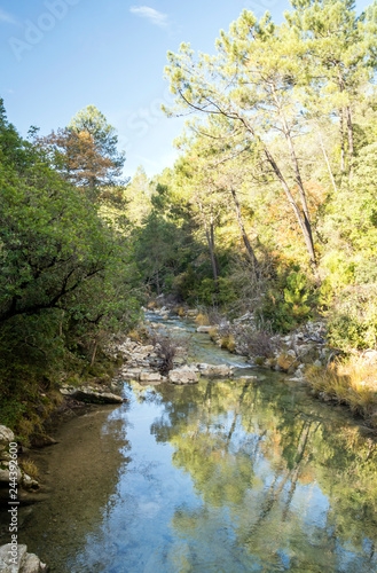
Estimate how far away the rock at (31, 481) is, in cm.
472.3
